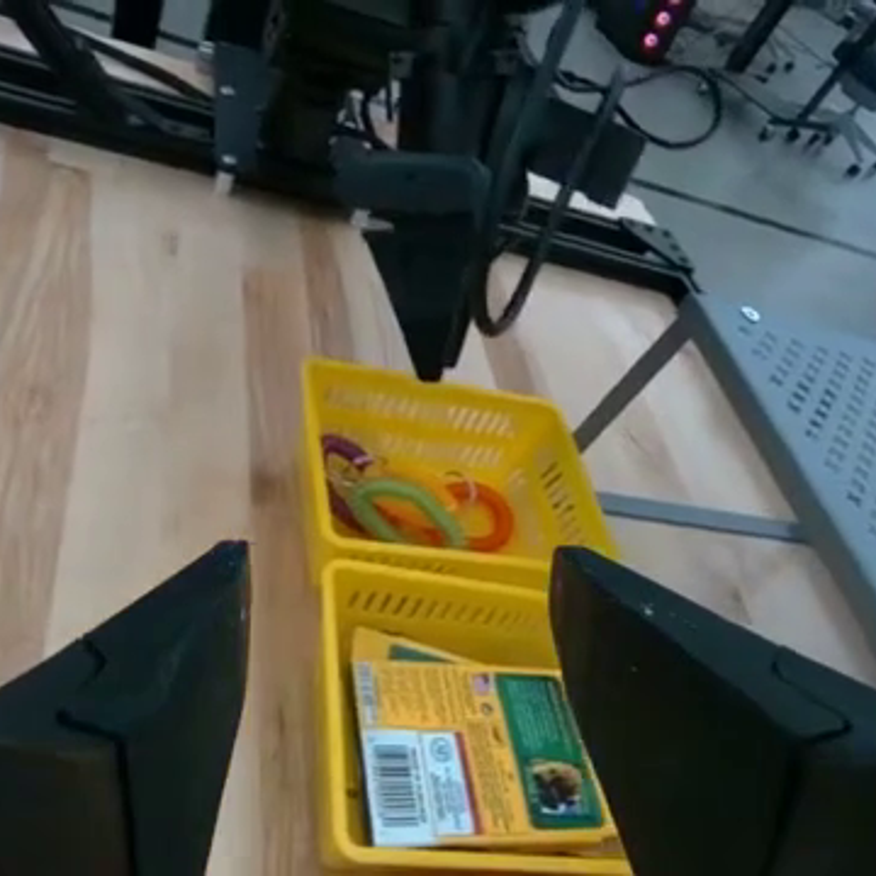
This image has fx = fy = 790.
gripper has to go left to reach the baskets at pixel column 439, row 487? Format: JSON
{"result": false}
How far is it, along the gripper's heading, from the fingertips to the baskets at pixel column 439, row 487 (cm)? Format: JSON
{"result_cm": 28.3}
